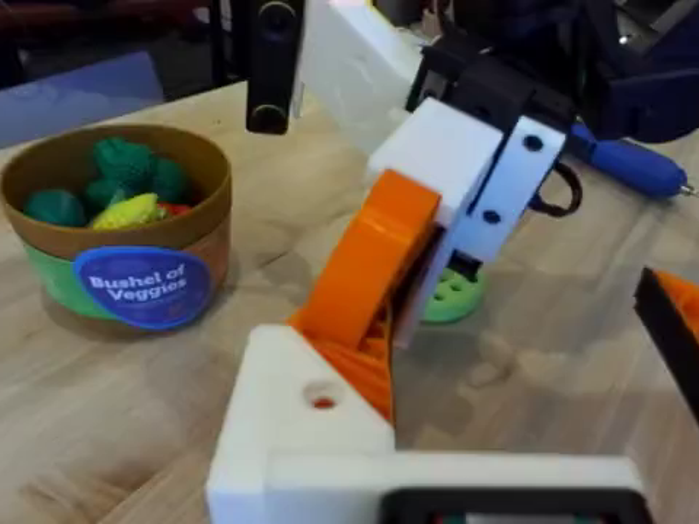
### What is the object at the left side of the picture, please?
A toy vegetable basket

### Point <345, 221> is how far from the camera?
50.5 cm

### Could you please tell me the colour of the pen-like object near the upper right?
Blue

### Could you figure out which of the bucket at <117, 240> and point <302, 243> is farther away?
point <302, 243>

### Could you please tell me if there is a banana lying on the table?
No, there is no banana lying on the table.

### What's the distance to point <232, 47> from the camera position?
292.8 cm

